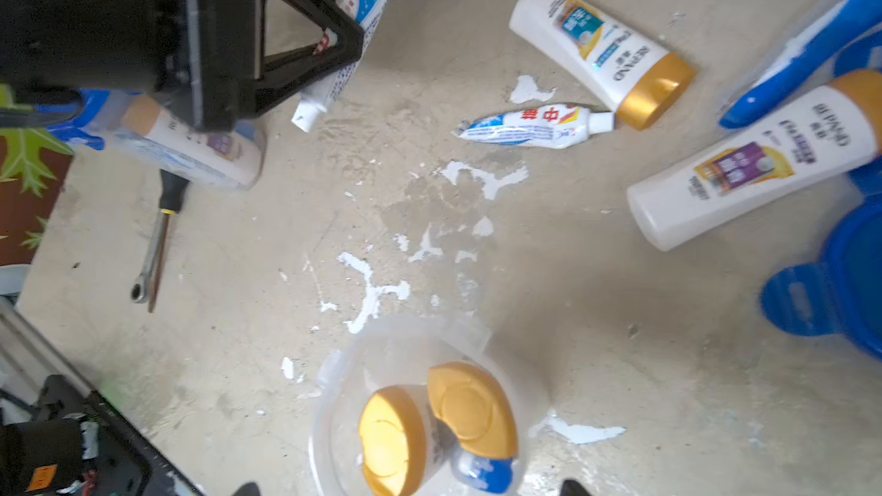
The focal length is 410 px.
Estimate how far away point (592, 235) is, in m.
0.257
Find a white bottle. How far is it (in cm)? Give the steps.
Pixel: (850, 118)
Opposite edges: (755, 122), (788, 192)
Size in the image = sqrt((788 - 755)^2 + (192 - 122)^2) = 77 px
Actual size: about 3.7 cm
Depth = focal length * actual size / size in the image = 410 * 3.7 / 77 = 19.7 cm
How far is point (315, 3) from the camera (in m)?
0.185
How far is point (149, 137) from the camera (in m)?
0.300
